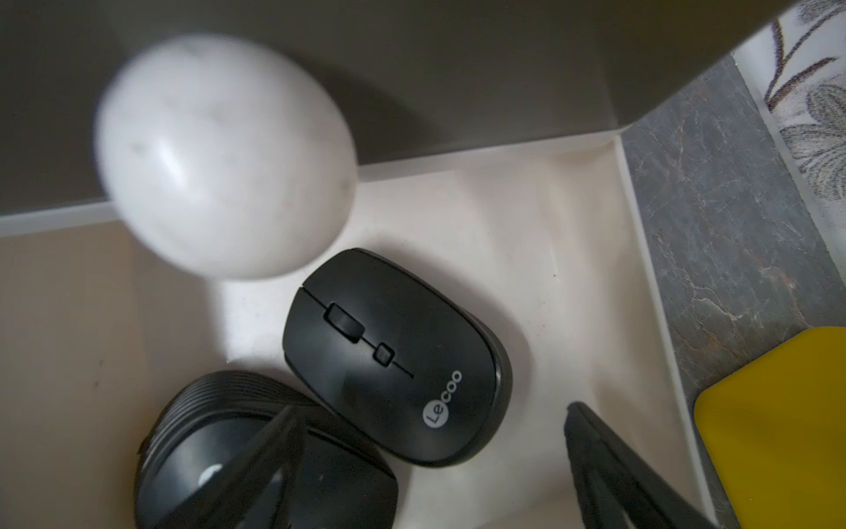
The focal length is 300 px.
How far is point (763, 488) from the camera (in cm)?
18.4
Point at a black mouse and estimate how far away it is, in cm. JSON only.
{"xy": [395, 357], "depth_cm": 11.2}
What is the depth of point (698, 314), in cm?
23.9
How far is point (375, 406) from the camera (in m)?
0.112
